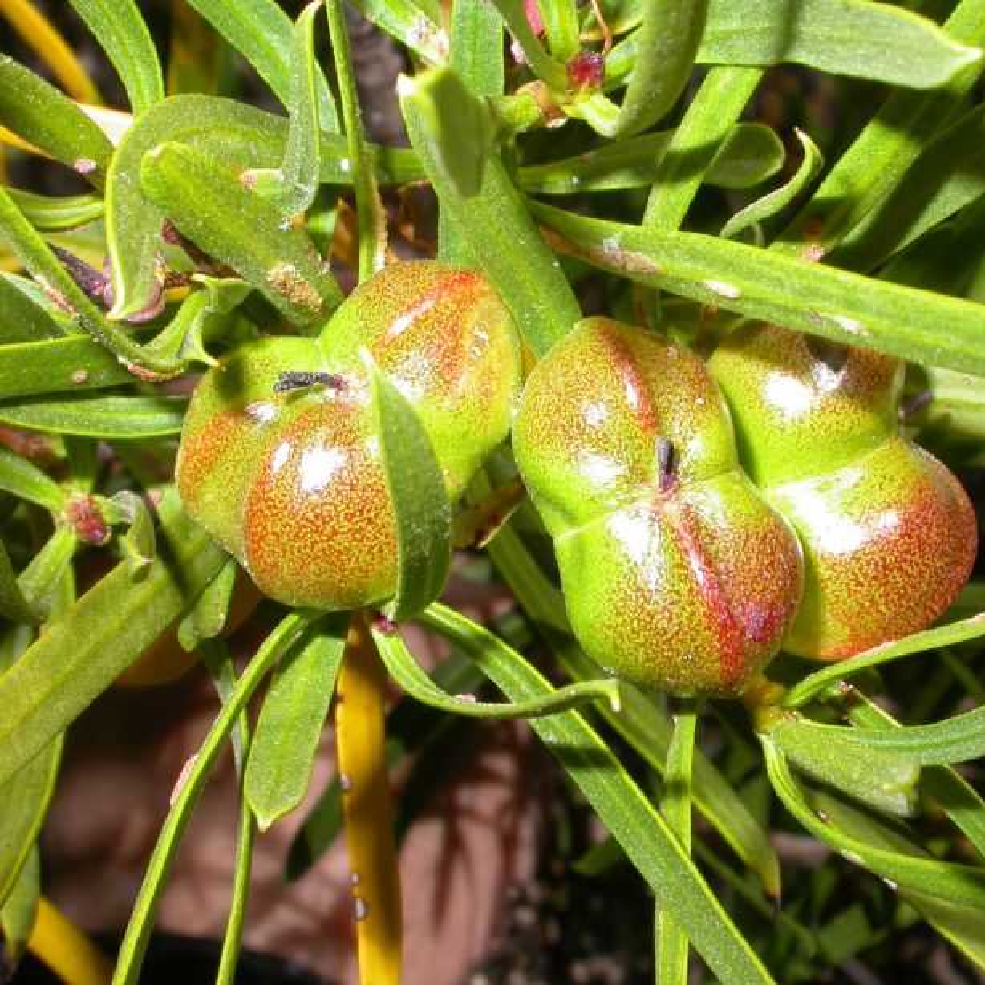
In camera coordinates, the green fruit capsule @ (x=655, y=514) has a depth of 4.8 cm.
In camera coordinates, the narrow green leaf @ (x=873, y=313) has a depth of 4.4 cm.
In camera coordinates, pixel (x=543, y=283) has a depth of 5.1 cm.
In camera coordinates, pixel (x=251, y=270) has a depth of 5.1 cm.
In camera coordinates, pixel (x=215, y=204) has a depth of 4.8 cm.
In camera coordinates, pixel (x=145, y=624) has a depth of 5.6 cm.
